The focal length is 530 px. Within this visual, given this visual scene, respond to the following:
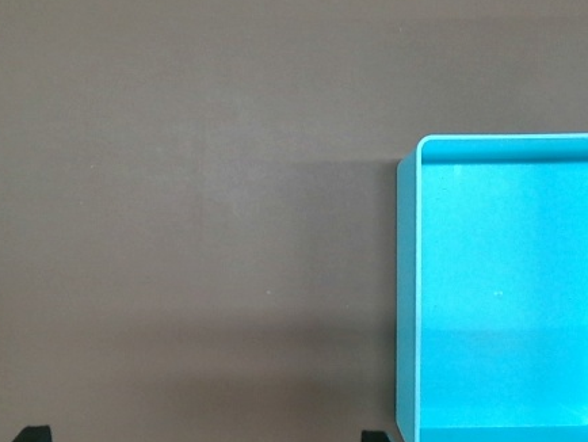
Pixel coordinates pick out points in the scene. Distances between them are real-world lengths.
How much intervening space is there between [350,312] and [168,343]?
20.5cm

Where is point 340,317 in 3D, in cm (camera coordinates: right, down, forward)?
(5.1, 10.8, 58.4)

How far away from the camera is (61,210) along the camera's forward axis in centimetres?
56.3

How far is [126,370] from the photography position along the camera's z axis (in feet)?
1.86

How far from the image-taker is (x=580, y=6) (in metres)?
0.61

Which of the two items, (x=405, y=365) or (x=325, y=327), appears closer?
(x=405, y=365)

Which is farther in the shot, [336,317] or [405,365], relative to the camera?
[336,317]

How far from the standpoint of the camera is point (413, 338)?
500 mm

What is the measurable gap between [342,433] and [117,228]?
34.1 cm

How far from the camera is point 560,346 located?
1.973ft

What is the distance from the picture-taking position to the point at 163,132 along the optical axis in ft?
1.88

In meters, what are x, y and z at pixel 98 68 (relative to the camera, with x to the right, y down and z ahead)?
(-0.215, -0.167, 0.567)

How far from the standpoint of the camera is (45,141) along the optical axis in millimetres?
562

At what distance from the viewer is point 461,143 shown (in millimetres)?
508

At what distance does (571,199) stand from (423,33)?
0.24 m

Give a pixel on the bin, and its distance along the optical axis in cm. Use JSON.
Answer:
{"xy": [405, 305], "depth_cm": 53.8}

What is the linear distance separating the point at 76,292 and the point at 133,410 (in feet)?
0.48
